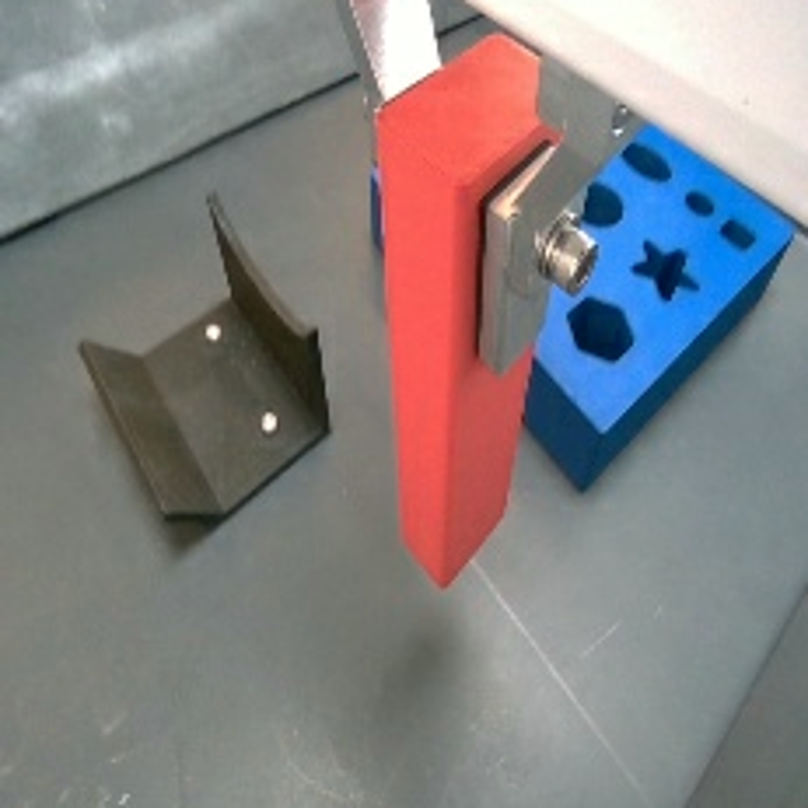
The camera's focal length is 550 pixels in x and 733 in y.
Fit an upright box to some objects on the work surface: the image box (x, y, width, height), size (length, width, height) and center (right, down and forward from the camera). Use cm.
- black plastic bracket: [80, 196, 249, 325]; [11.8, 10.4, 5.9]; [-12.3, -1.3, 34.6] cm

